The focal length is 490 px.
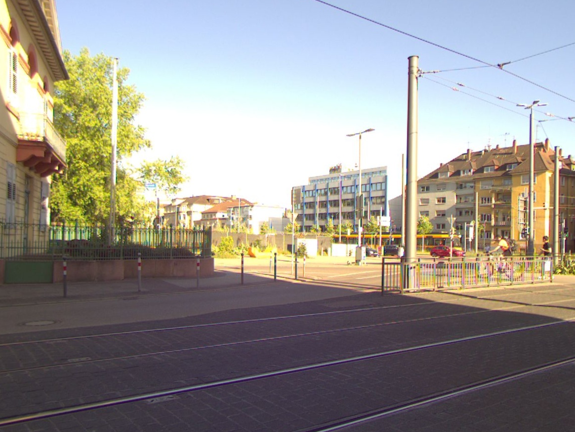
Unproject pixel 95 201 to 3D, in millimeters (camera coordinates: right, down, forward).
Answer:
(-22273, -1596, 55603)

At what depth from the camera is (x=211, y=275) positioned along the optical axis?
17.4m

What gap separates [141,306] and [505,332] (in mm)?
6915

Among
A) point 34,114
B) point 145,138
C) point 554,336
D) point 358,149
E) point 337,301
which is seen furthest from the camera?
point 145,138

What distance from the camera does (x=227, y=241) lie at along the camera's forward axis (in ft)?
146

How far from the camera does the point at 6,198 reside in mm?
15266

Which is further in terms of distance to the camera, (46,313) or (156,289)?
(156,289)

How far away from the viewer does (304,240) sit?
184 feet

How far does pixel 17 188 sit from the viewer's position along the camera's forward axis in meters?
16.8

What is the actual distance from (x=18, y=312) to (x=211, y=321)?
4154 mm

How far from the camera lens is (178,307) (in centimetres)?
997

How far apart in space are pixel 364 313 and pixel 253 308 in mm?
2124

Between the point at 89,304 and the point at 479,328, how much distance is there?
7.78 m

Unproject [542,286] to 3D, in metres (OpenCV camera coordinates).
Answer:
(7.97, 2.13, 15.47)

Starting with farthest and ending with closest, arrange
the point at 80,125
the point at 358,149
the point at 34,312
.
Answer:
the point at 80,125, the point at 358,149, the point at 34,312

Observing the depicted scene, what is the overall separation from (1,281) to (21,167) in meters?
5.34

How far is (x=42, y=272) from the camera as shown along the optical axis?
569 inches

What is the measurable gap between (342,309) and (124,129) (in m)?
46.6

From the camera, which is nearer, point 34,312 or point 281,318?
point 281,318

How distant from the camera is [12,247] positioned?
16084 millimetres

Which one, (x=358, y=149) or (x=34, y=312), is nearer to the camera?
(x=34, y=312)

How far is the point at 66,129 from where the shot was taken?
173 feet

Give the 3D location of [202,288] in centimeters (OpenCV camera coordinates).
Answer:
(-245, 200, 1374)
